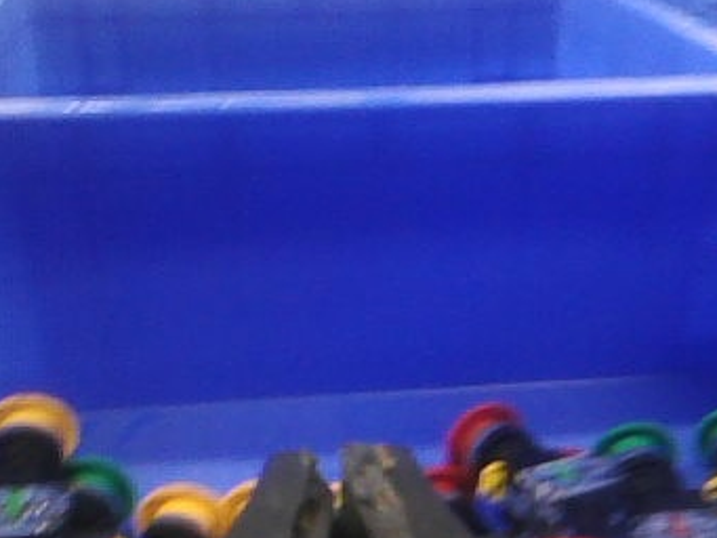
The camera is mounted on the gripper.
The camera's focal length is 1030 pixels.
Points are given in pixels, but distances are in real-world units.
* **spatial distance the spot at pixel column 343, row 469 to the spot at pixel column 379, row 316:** 40.2cm
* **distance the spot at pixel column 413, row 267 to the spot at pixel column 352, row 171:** 6.0cm
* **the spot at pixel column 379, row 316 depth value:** 51.1cm
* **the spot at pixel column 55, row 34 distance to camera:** 75.0cm
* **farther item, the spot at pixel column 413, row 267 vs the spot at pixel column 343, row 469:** The spot at pixel column 413, row 267
